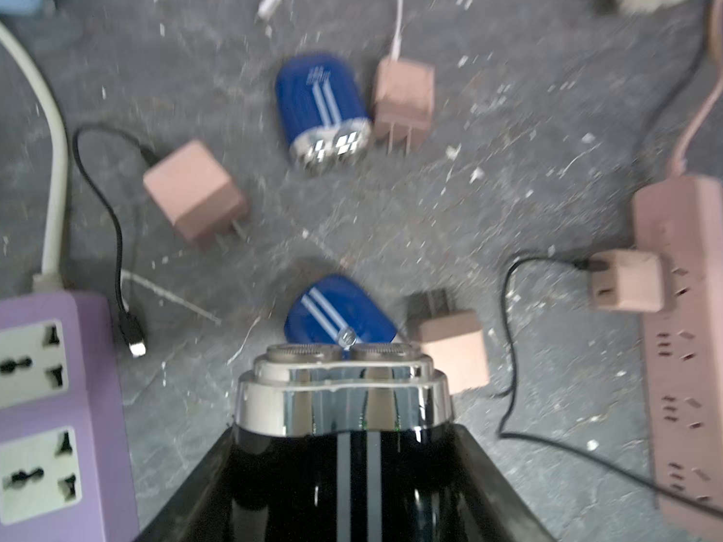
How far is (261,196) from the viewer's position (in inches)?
8.48

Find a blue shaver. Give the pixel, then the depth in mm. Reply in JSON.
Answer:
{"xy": [334, 315], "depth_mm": 185}

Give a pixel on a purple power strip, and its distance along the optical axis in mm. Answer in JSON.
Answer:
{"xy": [42, 419], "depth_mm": 149}

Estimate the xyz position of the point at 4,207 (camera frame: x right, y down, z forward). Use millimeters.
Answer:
(-214, -35, 181)

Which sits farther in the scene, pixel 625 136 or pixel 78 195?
pixel 625 136

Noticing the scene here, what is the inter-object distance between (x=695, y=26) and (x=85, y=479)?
58.0 centimetres

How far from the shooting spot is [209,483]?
0.234ft

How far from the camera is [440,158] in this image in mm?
248

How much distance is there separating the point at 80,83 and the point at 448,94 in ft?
0.844

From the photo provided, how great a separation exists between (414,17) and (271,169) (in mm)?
167

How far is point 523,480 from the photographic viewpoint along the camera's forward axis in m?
0.232

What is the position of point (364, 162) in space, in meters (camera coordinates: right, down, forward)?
(0.002, -0.074, 0.235)

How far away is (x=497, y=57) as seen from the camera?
0.271m

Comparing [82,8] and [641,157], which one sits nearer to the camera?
[82,8]

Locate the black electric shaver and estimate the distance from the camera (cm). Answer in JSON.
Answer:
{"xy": [342, 385], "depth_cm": 6.9}

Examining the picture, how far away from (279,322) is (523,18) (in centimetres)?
31.1

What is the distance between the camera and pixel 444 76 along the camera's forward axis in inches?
10.15

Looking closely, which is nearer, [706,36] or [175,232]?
[175,232]

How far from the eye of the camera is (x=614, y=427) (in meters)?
0.253

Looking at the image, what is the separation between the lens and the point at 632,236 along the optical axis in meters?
0.277
